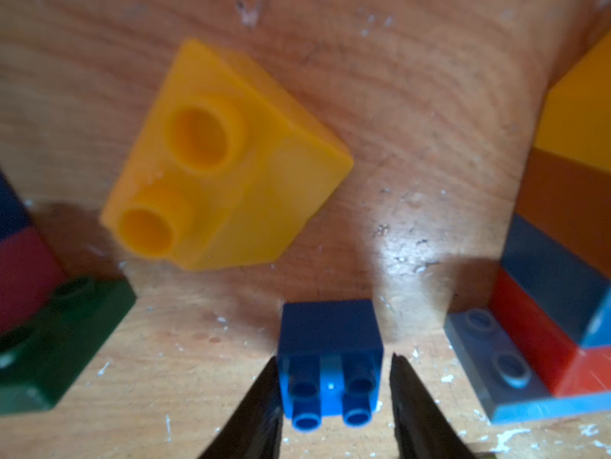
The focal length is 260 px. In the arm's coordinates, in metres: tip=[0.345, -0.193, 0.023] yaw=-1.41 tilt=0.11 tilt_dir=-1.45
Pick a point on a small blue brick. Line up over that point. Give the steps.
Small blue brick: at (330, 336)
Where the gripper would land: (334, 367)
Offset right in the image ≈ -0.001 m
Offset up in the image ≈ 0.024 m
Image right, in the arm's axes = (cos(yaw), sin(yaw)) = (cos(-1.41), sin(-1.41)) = (0.160, -0.987)
Image up, in the arm's axes = (-sin(yaw), cos(yaw)) = (0.987, 0.160)
Move = offset right × image right + offset up × image up = -0.001 × (0.160, -0.987) + 0.024 × (0.987, 0.160) = (0.024, 0.005) m
Target = tip + move = (0.345, -0.193) + (0.024, 0.005) = (0.369, -0.188) m
Distance to move = √(0.024² + 0.005²) = 0.025 m
Lined up to begin with (within 0.02 m)? 0.025 ≥ 0.02, so no
